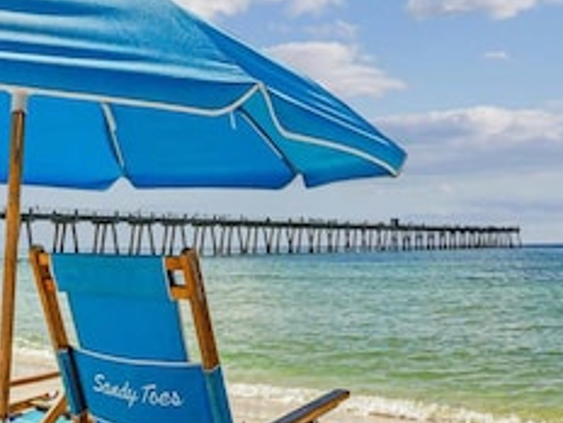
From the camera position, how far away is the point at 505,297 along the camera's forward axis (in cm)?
2687

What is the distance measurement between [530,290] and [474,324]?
571 inches

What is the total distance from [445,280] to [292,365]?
2765 cm

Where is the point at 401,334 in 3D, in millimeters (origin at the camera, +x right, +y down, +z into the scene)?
(2008, 2074, 15569)

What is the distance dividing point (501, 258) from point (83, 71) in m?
81.1

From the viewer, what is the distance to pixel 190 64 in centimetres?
229

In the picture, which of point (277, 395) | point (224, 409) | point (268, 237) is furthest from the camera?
point (268, 237)

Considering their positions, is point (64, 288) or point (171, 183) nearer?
point (64, 288)

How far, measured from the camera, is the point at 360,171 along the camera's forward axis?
3884 mm

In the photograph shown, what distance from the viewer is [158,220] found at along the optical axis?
64.0 metres

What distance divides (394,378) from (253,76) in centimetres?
877

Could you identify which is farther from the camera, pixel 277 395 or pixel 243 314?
pixel 243 314

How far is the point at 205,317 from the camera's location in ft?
8.04

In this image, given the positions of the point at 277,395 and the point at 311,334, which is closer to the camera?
the point at 277,395

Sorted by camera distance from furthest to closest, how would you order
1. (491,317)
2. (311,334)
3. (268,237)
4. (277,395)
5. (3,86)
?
1. (268,237)
2. (491,317)
3. (311,334)
4. (277,395)
5. (3,86)

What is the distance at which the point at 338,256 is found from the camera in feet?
260

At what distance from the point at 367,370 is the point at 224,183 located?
7.34 meters

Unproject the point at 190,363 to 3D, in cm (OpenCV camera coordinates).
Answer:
(-26, 43, 256)

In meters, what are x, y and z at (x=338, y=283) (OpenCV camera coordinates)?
(2.12, 2.72, 34.83)

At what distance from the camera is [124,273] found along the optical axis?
103 inches

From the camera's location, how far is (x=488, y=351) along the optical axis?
13.2 m

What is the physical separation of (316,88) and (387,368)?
8.97 metres

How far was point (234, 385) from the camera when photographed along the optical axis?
10.1 metres
